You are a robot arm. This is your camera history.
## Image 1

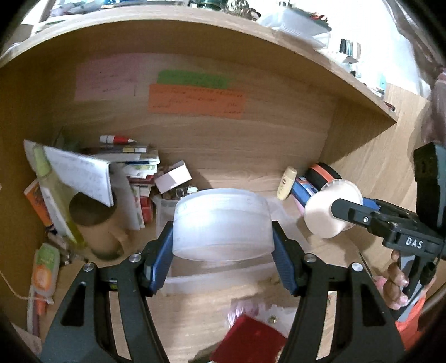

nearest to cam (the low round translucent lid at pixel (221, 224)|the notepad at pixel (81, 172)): The low round translucent lid
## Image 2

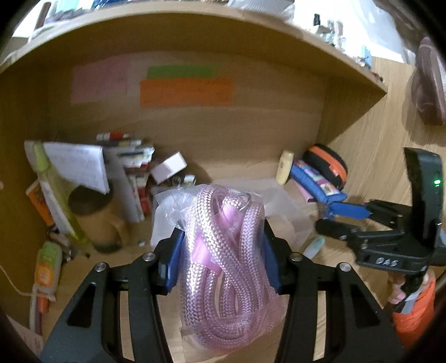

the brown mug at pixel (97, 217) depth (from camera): 19.6 centimetres
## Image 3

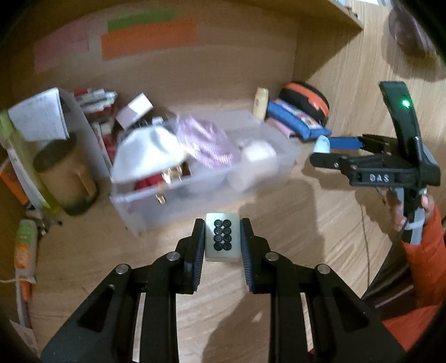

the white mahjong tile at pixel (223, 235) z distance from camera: 10.9 centimetres
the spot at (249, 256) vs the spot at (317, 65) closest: The spot at (249, 256)
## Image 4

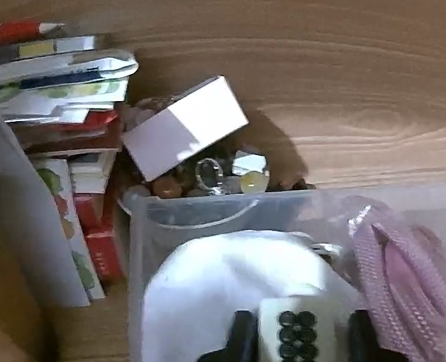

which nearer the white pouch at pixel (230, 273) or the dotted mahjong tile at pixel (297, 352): The dotted mahjong tile
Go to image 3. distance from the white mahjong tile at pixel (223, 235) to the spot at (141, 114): 27.2 centimetres
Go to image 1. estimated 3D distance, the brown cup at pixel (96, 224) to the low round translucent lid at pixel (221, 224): 20.3 centimetres
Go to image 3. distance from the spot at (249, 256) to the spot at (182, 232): 15.0 centimetres
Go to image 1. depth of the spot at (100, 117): 26.3 centimetres
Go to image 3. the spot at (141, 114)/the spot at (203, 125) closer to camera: The spot at (203, 125)
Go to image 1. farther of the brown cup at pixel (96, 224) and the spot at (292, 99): The spot at (292, 99)
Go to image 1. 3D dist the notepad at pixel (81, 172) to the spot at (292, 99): 44.9 centimetres
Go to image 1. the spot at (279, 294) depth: 24.4 centimetres
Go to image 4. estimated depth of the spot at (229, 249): 14.0 centimetres
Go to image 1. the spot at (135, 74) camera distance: 24.7 centimetres
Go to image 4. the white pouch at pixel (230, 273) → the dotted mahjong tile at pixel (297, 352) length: 4.0 centimetres
